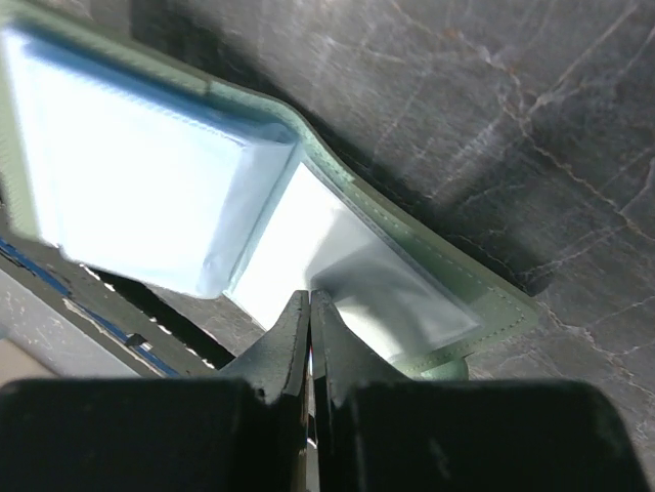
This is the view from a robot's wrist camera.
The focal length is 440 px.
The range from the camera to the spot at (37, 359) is 0.550 meters.
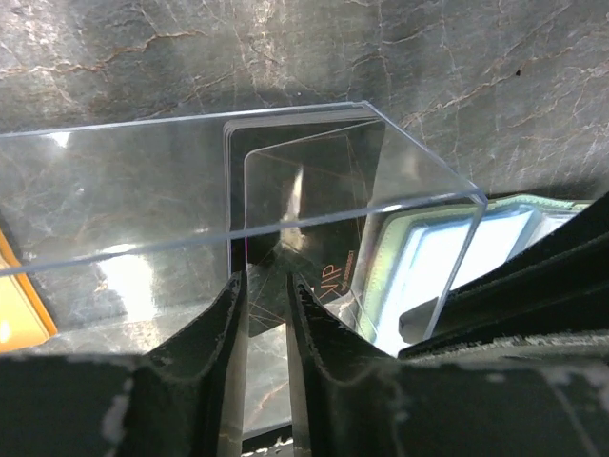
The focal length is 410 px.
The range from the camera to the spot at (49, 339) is 0.168 meters.
